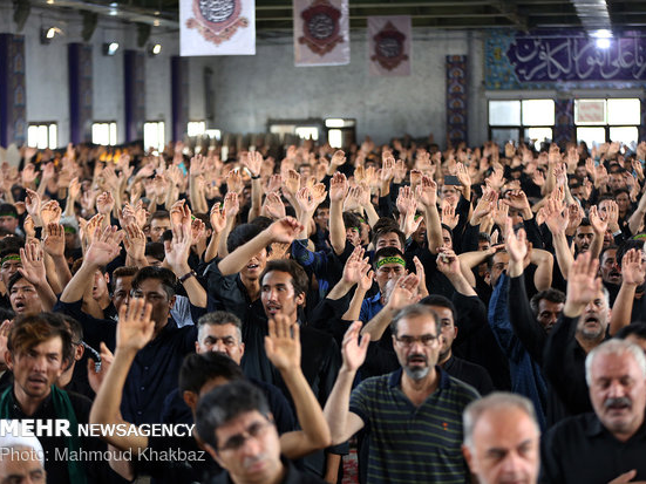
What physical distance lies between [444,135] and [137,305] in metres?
24.4

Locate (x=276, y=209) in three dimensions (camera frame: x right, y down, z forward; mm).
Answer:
(-332, -233, 7506)

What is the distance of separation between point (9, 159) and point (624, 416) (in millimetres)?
14769

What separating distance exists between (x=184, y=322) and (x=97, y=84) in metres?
18.3

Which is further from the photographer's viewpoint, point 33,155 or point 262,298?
point 33,155

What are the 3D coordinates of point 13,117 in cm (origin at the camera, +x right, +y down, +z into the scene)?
(-580, -233, 1993)

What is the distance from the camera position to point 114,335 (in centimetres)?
528

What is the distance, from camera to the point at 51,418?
3.99 metres

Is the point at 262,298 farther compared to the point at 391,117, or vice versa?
the point at 391,117

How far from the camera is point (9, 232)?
8217 mm

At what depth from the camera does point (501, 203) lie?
739 cm

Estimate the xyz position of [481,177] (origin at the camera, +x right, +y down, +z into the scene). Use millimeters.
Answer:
(2256, -919, 15054)

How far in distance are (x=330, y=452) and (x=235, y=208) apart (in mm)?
3364

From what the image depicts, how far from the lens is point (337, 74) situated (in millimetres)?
28279

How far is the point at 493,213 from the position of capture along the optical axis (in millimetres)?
7366

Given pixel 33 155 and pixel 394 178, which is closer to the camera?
pixel 394 178

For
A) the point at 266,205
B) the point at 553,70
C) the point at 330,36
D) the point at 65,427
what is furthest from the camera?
the point at 553,70

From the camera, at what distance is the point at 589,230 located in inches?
306

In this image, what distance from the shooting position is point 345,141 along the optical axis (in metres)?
28.4

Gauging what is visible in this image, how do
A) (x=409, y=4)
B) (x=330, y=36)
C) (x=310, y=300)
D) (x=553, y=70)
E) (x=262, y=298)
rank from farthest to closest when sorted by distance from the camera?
1. (x=553, y=70)
2. (x=409, y=4)
3. (x=330, y=36)
4. (x=310, y=300)
5. (x=262, y=298)

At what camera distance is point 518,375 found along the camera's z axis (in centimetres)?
528

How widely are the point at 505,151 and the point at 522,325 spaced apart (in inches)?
582

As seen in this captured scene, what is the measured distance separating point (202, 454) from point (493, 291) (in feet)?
9.48
